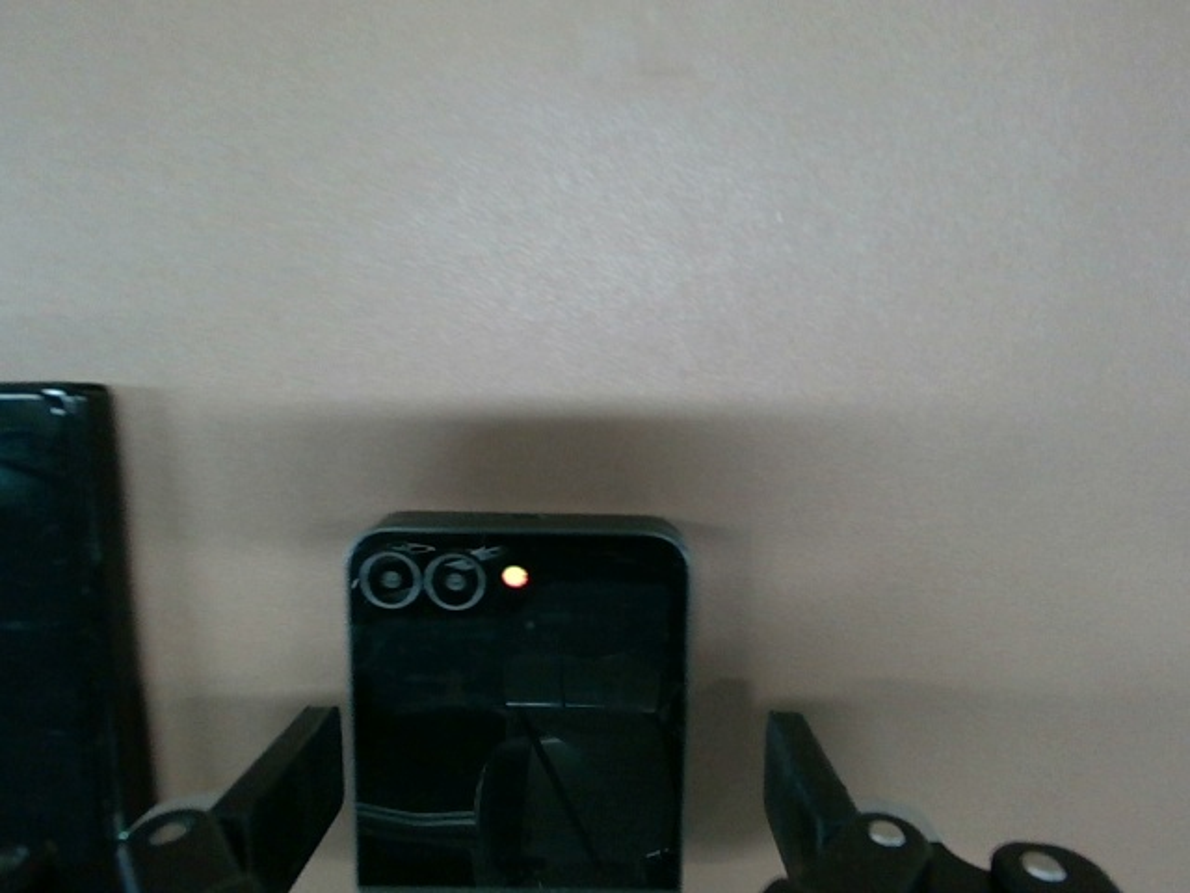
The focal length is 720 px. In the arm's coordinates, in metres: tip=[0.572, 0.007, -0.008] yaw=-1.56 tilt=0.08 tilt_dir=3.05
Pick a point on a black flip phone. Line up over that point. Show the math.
Black flip phone: at (517, 706)
Spot straight below the gripper: (555, 727)
Gap right in the picture ~ -0.006 m
Gap up in the picture ~ 0.014 m
Picture right, in the arm's axes = (cos(yaw), sin(yaw)) = (cos(-1.56), sin(-1.56)) = (0.011, -1.000)
Picture up, in the arm's axes = (-sin(yaw), cos(yaw)) = (1.000, 0.011)
Move = gap right * picture right + gap up * picture up = -0.006 * (0.011, -1.000) + 0.014 * (1.000, 0.011) = (0.014, 0.006) m
New position = tip + move = (0.572, 0.007) + (0.014, 0.006) = (0.586, 0.013) m
Distance to move = sqrt(0.014**2 + 0.006**2) = 0.015 m
Already lined up (within 0.02 m)? 0.015 < 0.02, so yes
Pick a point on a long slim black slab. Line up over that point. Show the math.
Long slim black slab: at (66, 631)
Spot straight below the gripper: (555, 727)
Gap right in the picture ~ -0.103 m
Gap up in the picture ~ 0.028 m
Picture right, in the arm's axes = (cos(yaw), sin(yaw)) = (cos(-1.56), sin(-1.56)) = (0.011, -1.000)
Picture up, in the arm's axes = (-sin(yaw), cos(yaw)) = (1.000, 0.011)
Move = gap right * picture right + gap up * picture up = -0.103 * (0.011, -1.000) + 0.028 * (1.000, 0.011) = (0.027, 0.103) m
New position = tip + move = (0.572, 0.007) + (0.027, 0.103) = (0.599, 0.110) m
Distance to move = sqrt(0.027**2 + 0.103**2) = 0.106 m
Already lined up (within 0.02 m)? 0.106 >= 0.02, so no
